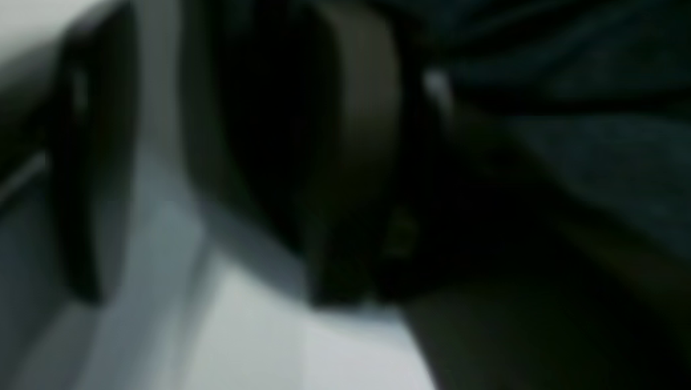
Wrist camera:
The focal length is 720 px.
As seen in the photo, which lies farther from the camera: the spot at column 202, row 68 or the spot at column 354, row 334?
Probably the spot at column 354, row 334.

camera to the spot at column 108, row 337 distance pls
Depth: 12.3 centimeters.

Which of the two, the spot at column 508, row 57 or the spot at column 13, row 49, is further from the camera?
That's the spot at column 508, row 57.

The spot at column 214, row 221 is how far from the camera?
Around 12.9 centimeters.

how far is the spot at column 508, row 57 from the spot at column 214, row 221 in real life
My estimate is 6.0 centimeters.

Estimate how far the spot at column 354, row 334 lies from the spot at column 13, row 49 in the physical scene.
8.1 centimeters

